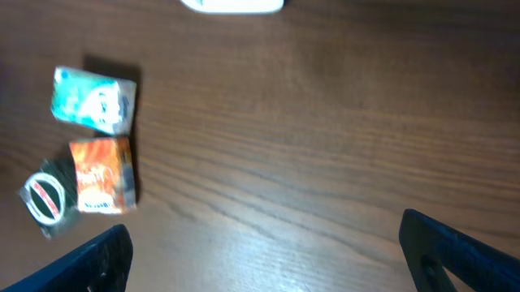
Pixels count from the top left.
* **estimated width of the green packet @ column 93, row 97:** 5.0 centimetres.
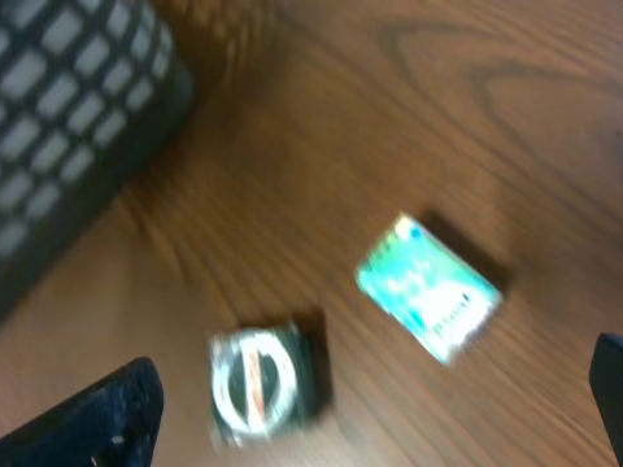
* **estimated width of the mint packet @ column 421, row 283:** 4.9 centimetres.
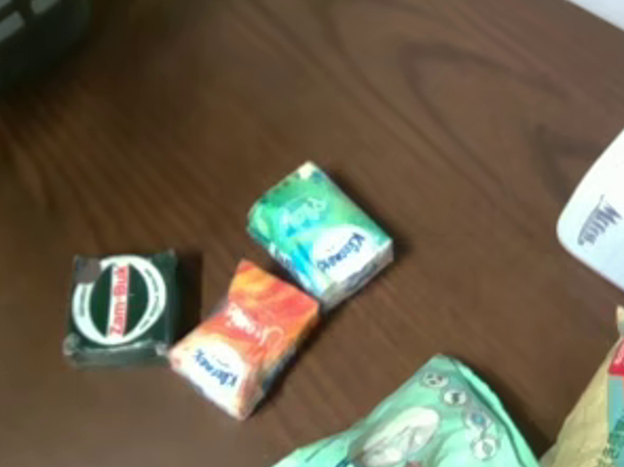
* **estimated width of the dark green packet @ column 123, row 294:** 6.2 centimetres.
